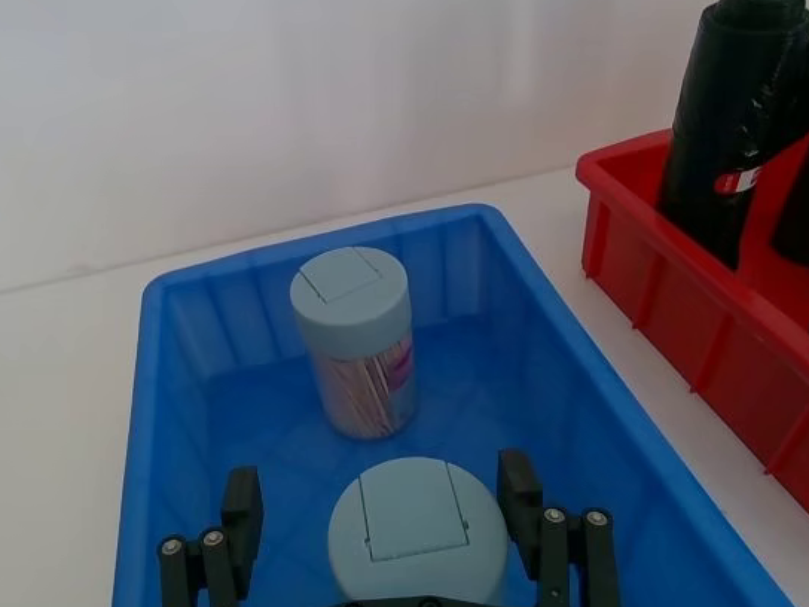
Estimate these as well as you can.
- Set the gripper width for the teal-lidded jar: how wide is it?
A: 1.7 in B: 1.0 in
- A
- Can you tell how far the blue box is from the camera?
A: 4.3 in B: 11.3 in C: 6.9 in
- B
- From where this photo was taken, how far away is the teal-lidded jar?
A: 9.1 in B: 40.9 in C: 4.3 in D: 19.2 in
- A
- In the real world, how long is the teal-lidded jar?
A: 14.2 in B: 3.4 in C: 6.9 in D: 1.7 in
- B
